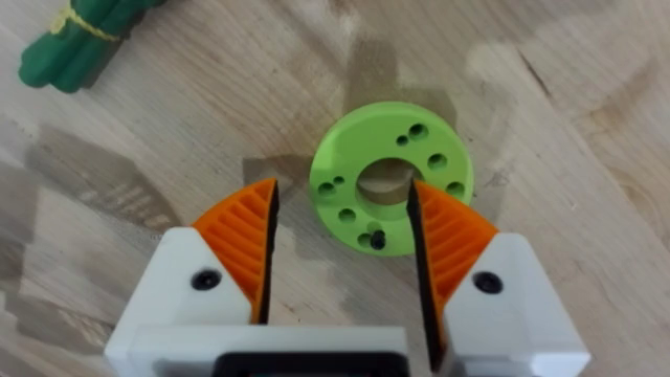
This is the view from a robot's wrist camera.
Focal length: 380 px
Which is closest to the camera between the surface at (73, 127) and the vegetable? Don't guess: give N/A if it isn't shown.
Answer: The vegetable
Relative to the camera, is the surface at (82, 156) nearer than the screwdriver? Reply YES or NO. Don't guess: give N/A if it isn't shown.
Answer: N/A
